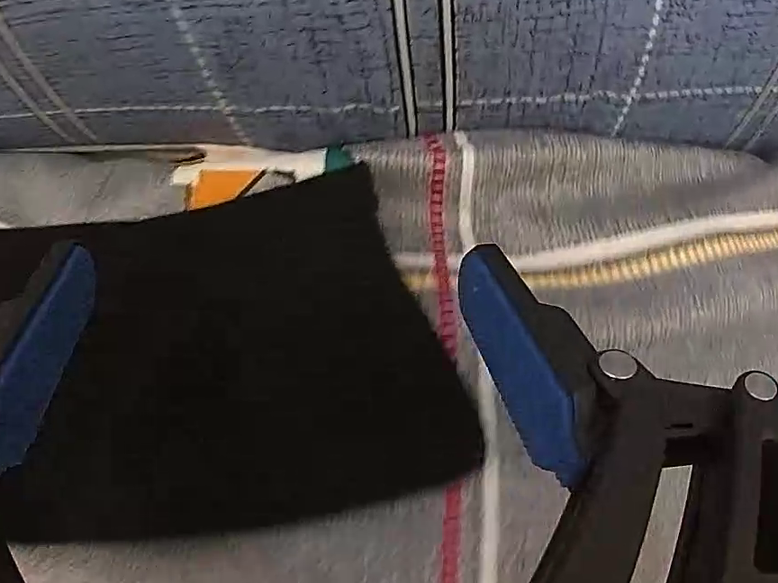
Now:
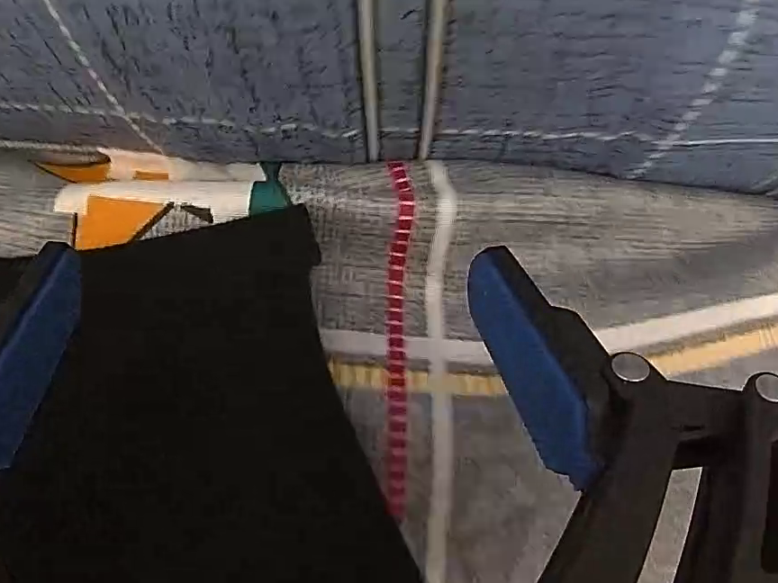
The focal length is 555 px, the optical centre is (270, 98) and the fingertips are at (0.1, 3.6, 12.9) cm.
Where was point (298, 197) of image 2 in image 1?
[359, 157]
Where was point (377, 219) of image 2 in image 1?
[419, 169]
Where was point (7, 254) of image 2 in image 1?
[132, 218]
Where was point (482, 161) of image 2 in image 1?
[493, 128]
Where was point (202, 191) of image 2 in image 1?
[289, 159]
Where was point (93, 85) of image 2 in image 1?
[204, 83]
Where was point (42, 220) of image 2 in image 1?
[161, 192]
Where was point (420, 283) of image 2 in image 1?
[455, 217]
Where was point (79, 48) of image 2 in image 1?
[199, 52]
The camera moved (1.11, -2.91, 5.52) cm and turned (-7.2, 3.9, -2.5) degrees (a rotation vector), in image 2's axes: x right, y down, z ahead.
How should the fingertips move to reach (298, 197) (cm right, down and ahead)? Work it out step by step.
In image 1: (359, 157)
Lens distortion: small
Without the rotation = (359, 157) rotated by (7.2, -3.9, 2.5) degrees = (319, 90)
Shift in y = 90 - 197 = -107 px
Pixels from centre = 90 - 98 = -8 px
Depth = (focal length × move down - pixels from centre × move ahead) / shift = (555 × (-2.91) - (-8) × 5.52) / (-107) = (-1615.05 - (-44.16)) / (-107) = -1570.89 / (-107) = 14.7 cm
Right of the camera = (x - centre x) × depth / focal length = (298 - 270) × 14.7 / 555 = 0.7 cm
Down from the camera = (y - centre y) × depth / focal length = (197 - 98) × 14.7 / 555 = 2.6 cm
From the fingertips = (right, down, depth) - fingertips = (0.7, 2.6, 14.7) - (0.1, 3.6, 12.9) = (0.6, -1.0, 1.8) cm
Between the fingers? no
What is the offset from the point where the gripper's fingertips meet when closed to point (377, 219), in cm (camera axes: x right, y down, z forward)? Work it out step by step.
In image 1: (419, 169)
Lens distortion: small
Without the rotation = (419, 169) rotated by (7.2, -3.9, 2.5) degrees = (376, 104)
Shift in y = 104 - 219 = -115 px
Pixels from centre = 104 - 98 = 6 px
Depth = (focal length × move down - pixels from centre × move ahead) / shift = (555 × (-2.91) - 6 × 5.52) / (-115) = (-1615.05 - 33.12) / (-115) = -1648.17 / (-115) = 14.3 cm
Right of the camera = (x - centre x) × depth / focal length = (377 - 270) × 14.3 / 555 = 2.8 cm
Down from the camera = (y - centre y) × depth / focal length = (219 - 98) × 14.3 / 555 = 3.1 cm
From the fingertips = (right, down, depth) - fingertips = (2.8, 3.1, 14.3) - (0.1, 3.6, 12.9) = (2.7, -0.5, 1.4) cm
Between the fingers? maybe
